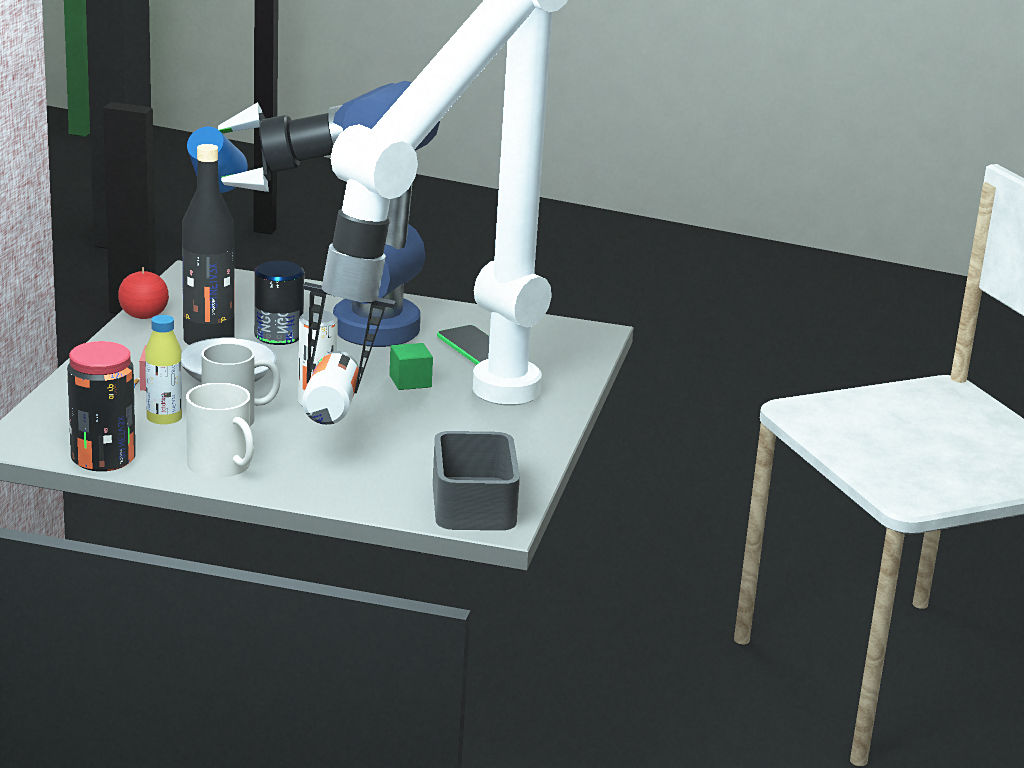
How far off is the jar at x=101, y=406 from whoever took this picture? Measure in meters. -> 2.53 m.
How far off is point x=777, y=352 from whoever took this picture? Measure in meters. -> 4.67 m.
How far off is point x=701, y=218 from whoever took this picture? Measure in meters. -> 5.41 m.
